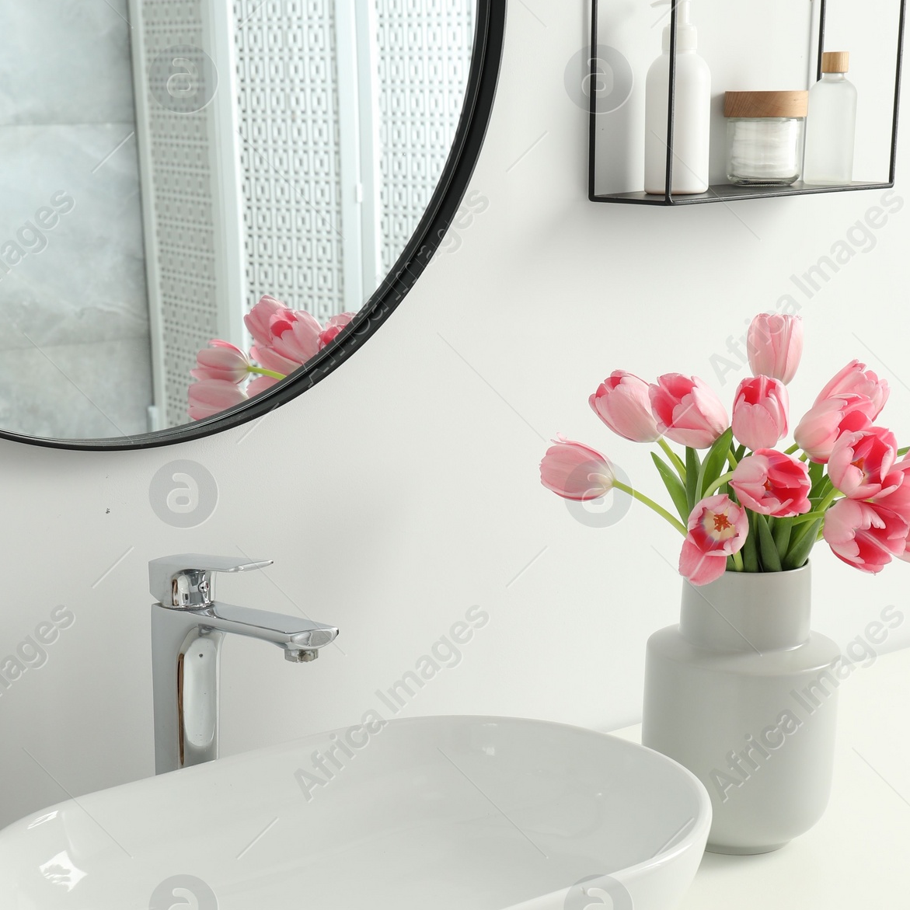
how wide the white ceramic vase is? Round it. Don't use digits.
fifteen centimetres
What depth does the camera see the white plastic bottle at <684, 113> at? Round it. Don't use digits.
one hundred eighty-five centimetres
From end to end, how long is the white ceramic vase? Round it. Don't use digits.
twenty-one centimetres
